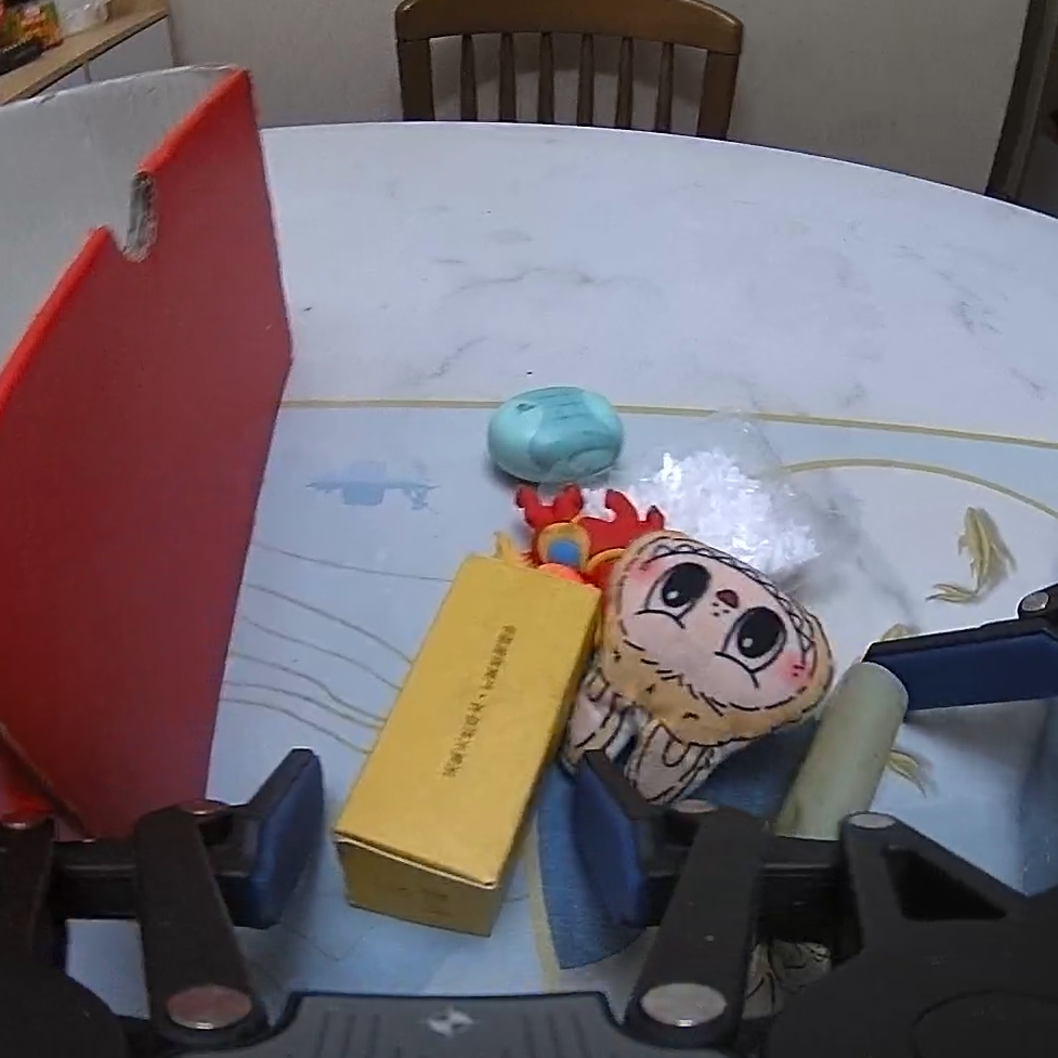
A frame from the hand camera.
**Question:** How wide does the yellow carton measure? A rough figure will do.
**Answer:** 0.03 m

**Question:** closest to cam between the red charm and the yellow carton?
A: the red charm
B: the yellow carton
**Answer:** B

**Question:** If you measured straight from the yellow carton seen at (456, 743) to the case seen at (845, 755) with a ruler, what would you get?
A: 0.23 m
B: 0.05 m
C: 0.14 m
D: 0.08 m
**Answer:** D

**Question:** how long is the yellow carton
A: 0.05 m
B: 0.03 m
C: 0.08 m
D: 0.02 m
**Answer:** C

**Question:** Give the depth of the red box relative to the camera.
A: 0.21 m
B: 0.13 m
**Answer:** B

